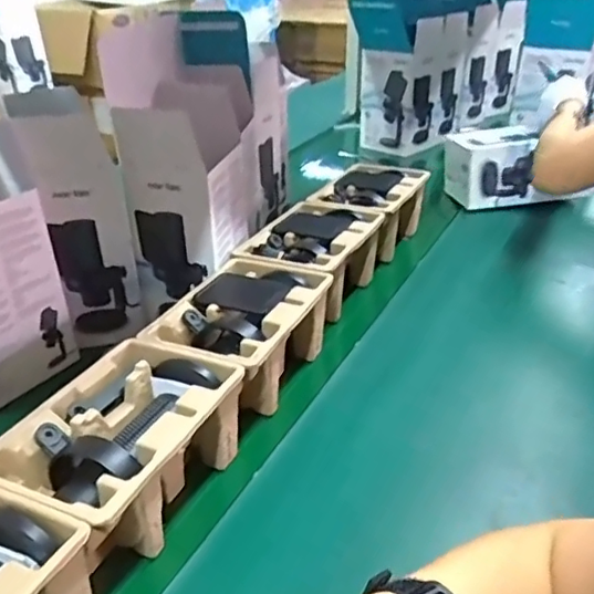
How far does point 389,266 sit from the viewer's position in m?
1.091

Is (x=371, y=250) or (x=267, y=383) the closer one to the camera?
(x=267, y=383)

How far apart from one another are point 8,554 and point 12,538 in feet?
0.044

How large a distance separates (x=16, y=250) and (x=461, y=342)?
587 mm

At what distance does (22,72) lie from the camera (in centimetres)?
187.1

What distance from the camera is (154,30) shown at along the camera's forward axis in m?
0.992

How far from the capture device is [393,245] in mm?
1085

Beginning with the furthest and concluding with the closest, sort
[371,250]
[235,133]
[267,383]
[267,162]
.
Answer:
1. [267,162]
2. [371,250]
3. [235,133]
4. [267,383]

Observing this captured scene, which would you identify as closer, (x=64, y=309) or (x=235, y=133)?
(x=64, y=309)

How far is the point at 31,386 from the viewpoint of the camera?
2.487 ft

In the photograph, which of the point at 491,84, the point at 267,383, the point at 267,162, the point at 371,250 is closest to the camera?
the point at 267,383

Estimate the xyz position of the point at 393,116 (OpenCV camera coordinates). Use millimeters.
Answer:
(227, -421, 1581)

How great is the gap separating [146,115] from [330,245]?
0.955 ft

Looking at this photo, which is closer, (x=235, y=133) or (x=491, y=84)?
(x=235, y=133)

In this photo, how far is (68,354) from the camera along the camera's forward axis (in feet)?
2.632

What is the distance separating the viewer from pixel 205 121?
35.21 inches

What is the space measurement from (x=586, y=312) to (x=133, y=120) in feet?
2.201

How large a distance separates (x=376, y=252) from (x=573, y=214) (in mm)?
409

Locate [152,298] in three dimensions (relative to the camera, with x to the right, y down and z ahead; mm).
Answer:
(-194, 4, 843)

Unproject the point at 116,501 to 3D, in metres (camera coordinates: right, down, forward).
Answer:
(-0.137, 0.155, 0.458)

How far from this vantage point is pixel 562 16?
146.8cm

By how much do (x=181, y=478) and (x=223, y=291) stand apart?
0.244 meters

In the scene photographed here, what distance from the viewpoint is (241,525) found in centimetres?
72.6
